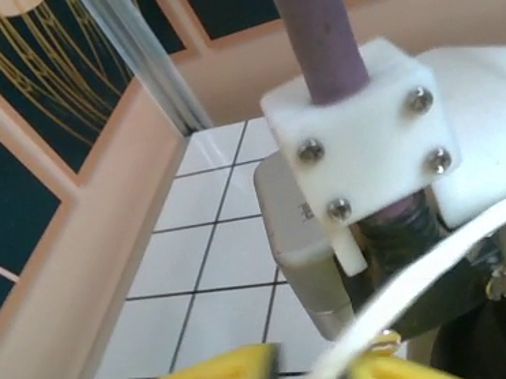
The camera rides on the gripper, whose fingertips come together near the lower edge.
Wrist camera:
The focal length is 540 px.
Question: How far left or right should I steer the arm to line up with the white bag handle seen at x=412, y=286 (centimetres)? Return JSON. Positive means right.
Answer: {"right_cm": 1.5}

